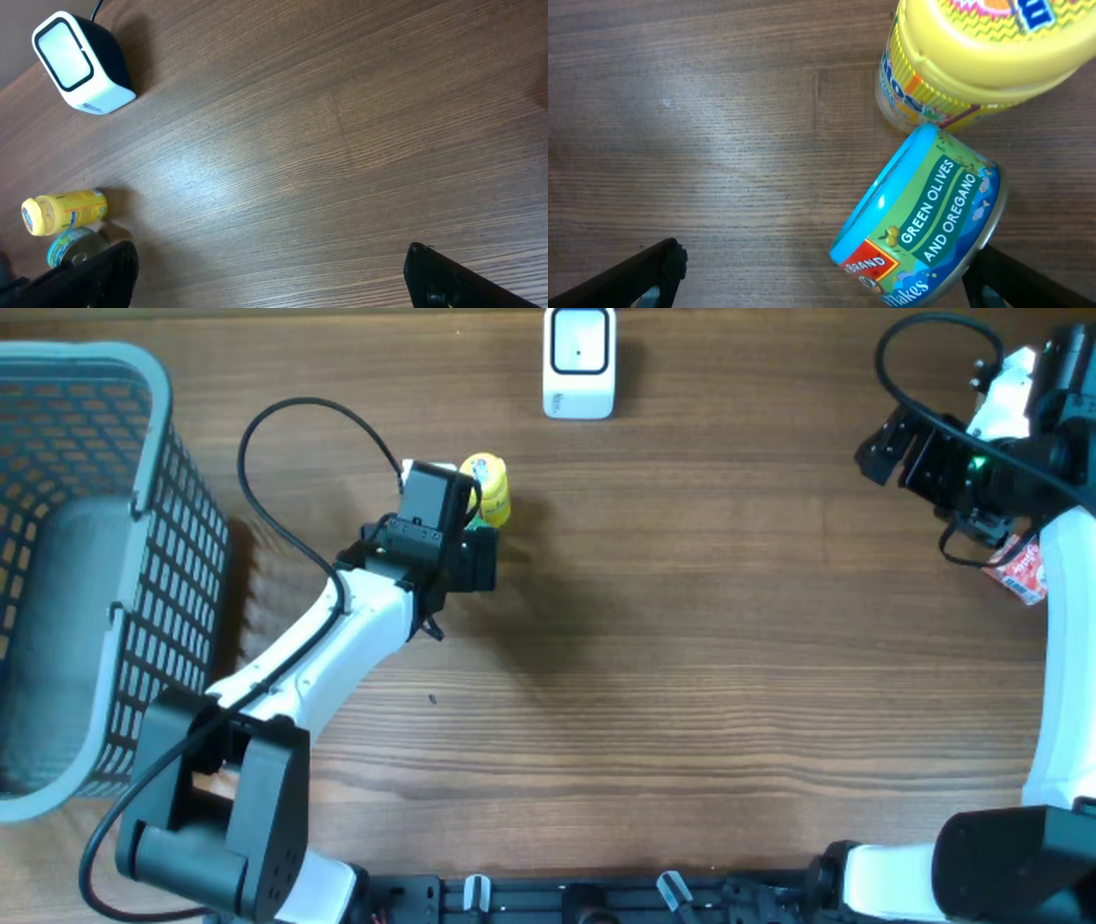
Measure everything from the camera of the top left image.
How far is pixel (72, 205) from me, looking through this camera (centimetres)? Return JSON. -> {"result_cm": 40.4}
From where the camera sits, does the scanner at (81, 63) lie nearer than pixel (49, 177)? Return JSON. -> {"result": true}
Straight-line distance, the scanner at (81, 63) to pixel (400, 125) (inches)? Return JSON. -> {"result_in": 16.4}
